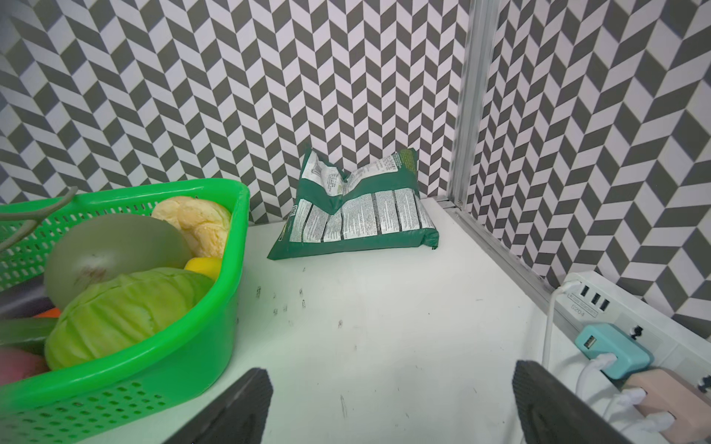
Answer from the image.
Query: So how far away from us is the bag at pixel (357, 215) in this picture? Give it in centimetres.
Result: The bag at pixel (357, 215) sits about 36.1cm away.
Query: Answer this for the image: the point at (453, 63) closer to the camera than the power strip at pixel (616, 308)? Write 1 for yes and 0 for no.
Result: 0
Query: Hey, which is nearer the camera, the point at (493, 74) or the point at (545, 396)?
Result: That would be the point at (545, 396).
